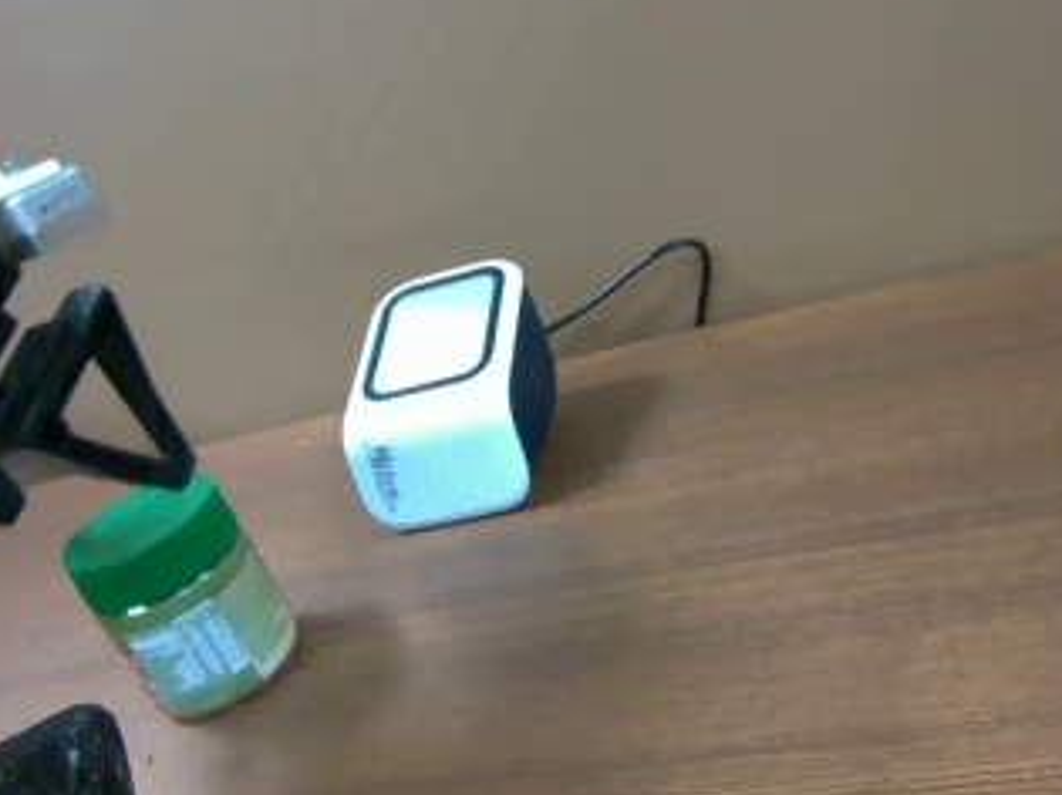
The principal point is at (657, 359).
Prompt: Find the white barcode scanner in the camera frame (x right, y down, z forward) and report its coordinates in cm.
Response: (-9.7, 1.1, 52.1)

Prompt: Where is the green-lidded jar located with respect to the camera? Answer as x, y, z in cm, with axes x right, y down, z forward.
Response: (-19.1, 8.3, 42.8)

